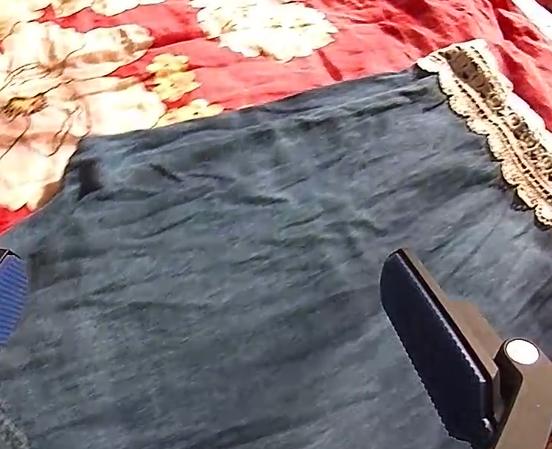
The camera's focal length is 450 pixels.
Q: Between the surface at column 538, row 234 and the surface at column 371, row 366, what's closest to the camera?
A: It looks like the surface at column 371, row 366 is nearer.
Q: Judge whether the surface at column 95, row 244 lies more than 38 centimetres away from the camera.
A: no
Q: The surface at column 312, row 241 is how far from the camera?
A: 21.4 centimetres, roughly.
